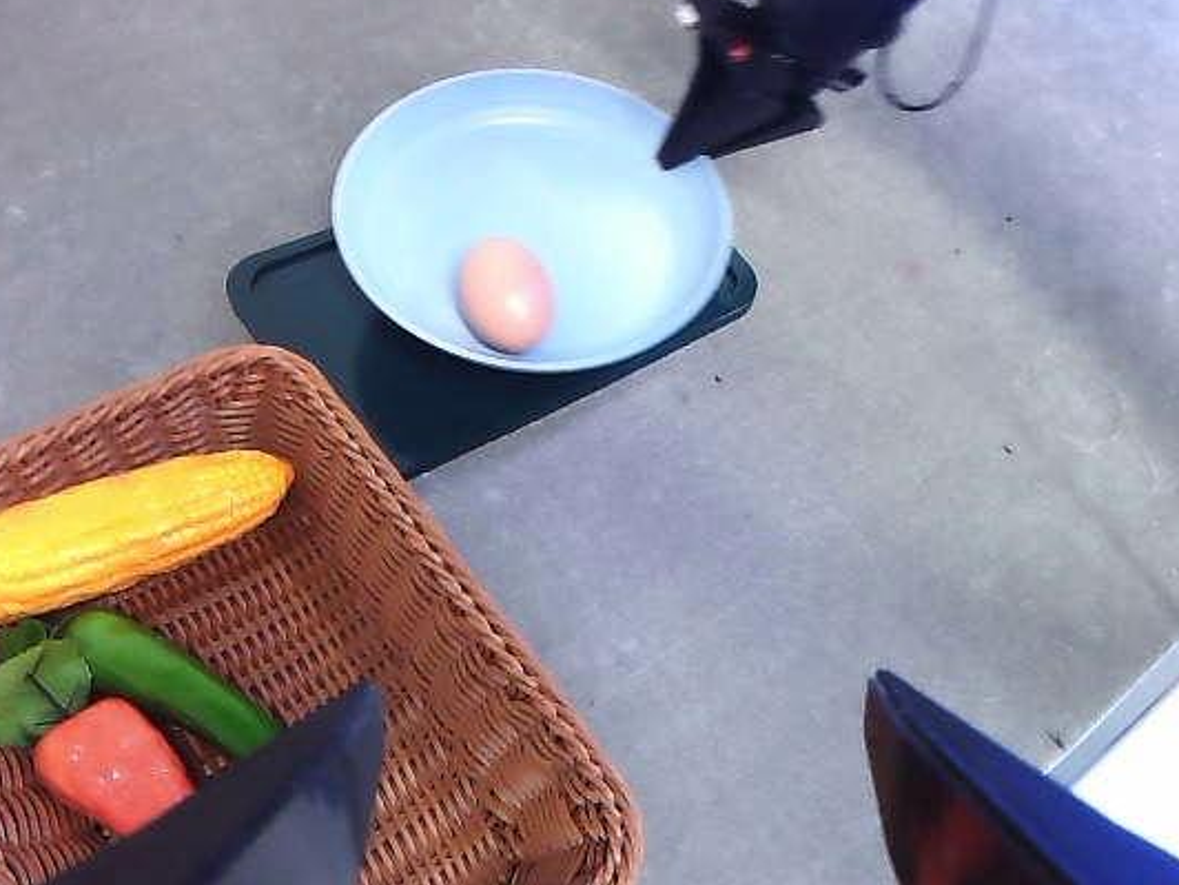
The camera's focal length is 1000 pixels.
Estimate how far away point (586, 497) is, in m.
0.516
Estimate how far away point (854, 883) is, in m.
0.436
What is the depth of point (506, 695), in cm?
40.1
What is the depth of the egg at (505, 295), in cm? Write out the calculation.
Real size: about 5.0 cm
Edge pixels: (459, 295), (552, 295)
Size in pixels = 552 - 459 = 93 px
Depth = focal length * real size / size in pixels = 1000 * 5.0 / 93 = 53.8 cm
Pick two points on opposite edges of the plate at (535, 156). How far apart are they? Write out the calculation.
Real size: about 22.0 cm
Edge pixels: (333, 220), (730, 220)
Size in pixels = 730 - 333 = 397 px
